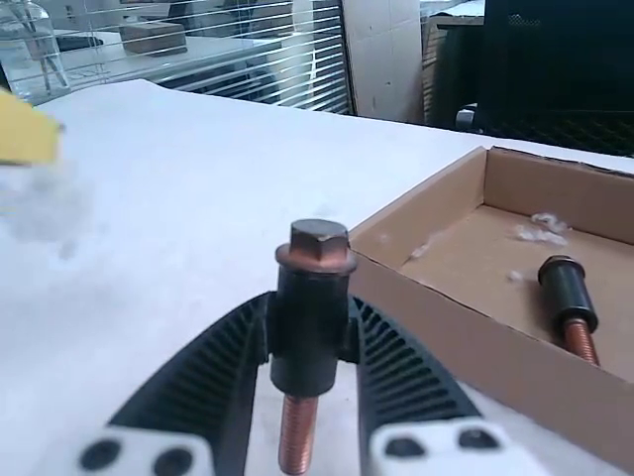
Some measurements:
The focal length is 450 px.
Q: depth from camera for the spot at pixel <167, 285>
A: 9.9 inches
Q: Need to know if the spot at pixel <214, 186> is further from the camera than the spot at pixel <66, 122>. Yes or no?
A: no
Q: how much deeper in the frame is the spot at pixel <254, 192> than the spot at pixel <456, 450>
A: 10.8 inches
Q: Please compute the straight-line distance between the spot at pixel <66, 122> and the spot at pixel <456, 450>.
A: 22.9 inches
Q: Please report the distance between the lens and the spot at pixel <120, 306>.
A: 9.3 inches
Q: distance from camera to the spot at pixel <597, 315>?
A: 8.6 inches
